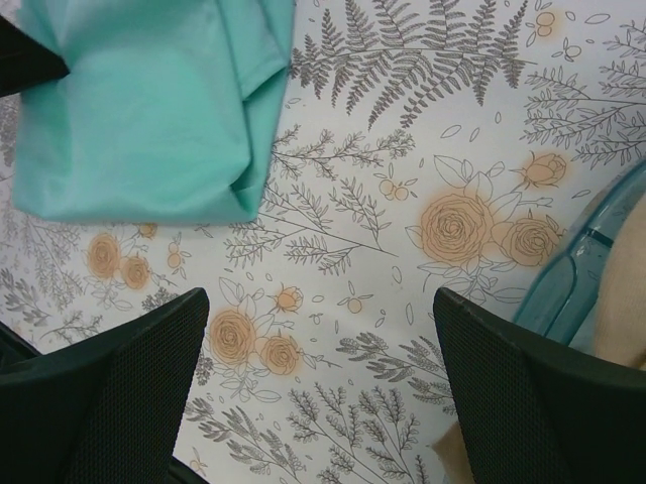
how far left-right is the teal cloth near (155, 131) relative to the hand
4.8 in left
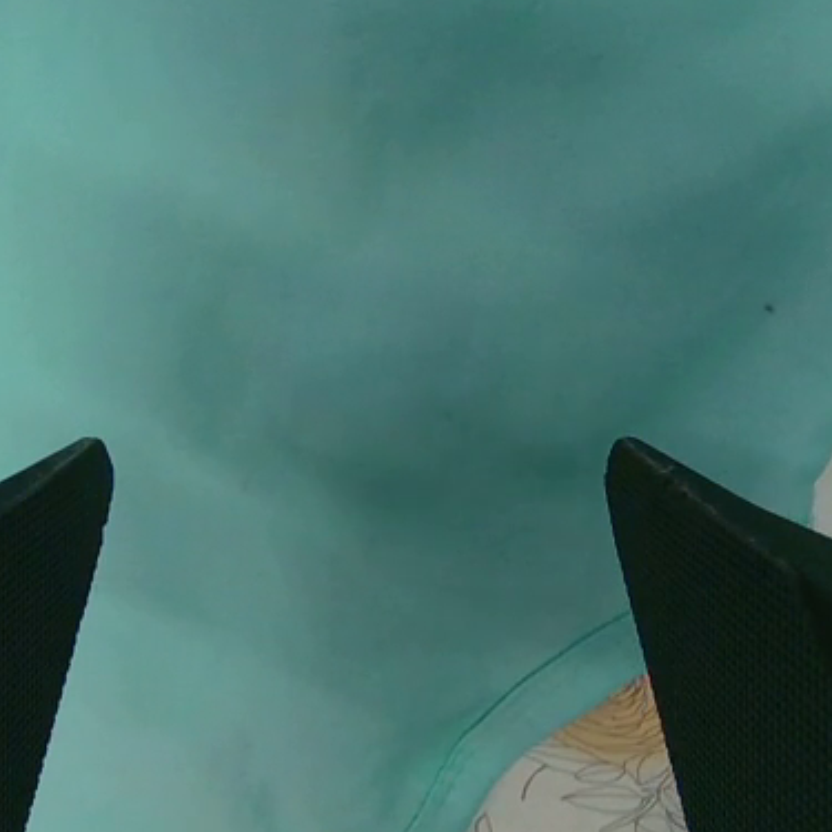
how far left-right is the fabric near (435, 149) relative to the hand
0.6 in right
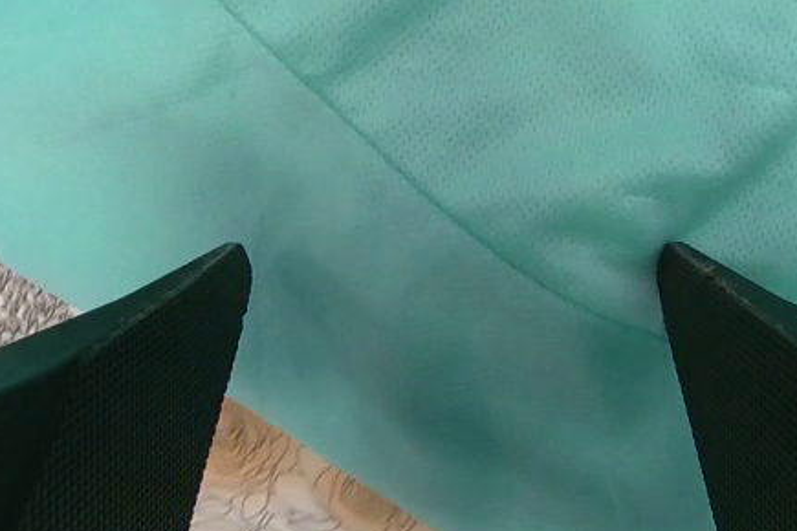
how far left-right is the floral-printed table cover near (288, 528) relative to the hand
1.7 in left
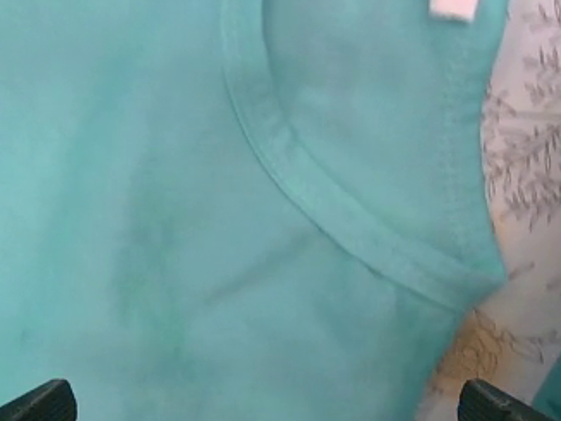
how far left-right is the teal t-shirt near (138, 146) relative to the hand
1.7 in left
